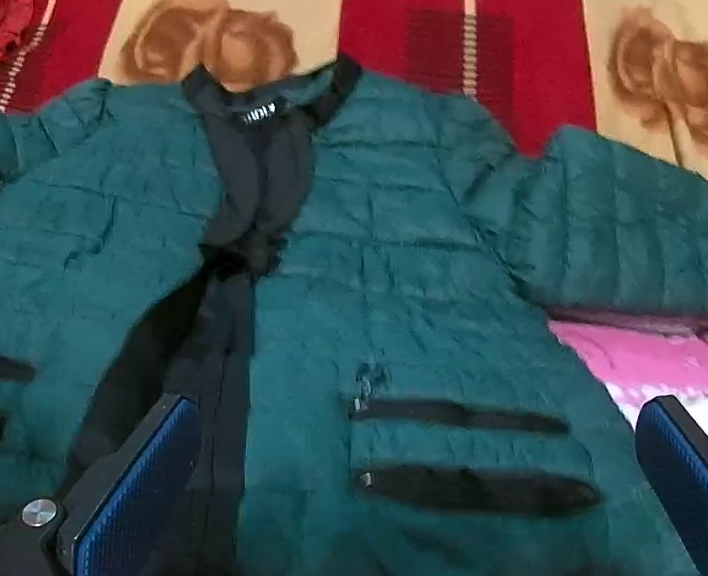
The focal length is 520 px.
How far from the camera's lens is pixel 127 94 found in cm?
45.2

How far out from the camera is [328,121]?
0.44 meters

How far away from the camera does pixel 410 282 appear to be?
14.36 inches

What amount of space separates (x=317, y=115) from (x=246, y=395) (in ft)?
0.95

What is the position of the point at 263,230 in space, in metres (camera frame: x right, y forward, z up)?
(-0.065, 0.364, 0.040)

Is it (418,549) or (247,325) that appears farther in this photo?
(247,325)

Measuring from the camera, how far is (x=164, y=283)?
0.996ft

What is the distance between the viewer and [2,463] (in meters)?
0.16

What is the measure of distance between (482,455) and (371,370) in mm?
70

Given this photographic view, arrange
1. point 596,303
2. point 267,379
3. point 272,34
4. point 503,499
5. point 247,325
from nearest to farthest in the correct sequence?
point 503,499 → point 267,379 → point 247,325 → point 596,303 → point 272,34

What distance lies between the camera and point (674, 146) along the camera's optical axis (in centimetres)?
46.9

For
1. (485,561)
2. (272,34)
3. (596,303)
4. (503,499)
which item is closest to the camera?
(485,561)

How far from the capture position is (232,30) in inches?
18.92

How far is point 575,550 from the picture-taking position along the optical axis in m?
0.17

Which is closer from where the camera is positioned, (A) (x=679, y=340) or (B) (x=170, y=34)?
(A) (x=679, y=340)

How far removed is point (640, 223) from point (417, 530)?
0.32 meters

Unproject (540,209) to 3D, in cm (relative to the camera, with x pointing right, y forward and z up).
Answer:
(14.2, 37.6, 5.9)

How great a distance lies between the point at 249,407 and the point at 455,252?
0.21 m

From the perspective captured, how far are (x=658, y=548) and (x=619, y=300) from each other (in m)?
0.22

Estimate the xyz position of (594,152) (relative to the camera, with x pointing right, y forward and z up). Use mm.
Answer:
(204, 398, 115)

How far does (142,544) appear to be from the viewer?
0.08m

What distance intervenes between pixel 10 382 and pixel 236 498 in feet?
0.42

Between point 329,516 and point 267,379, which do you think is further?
point 267,379
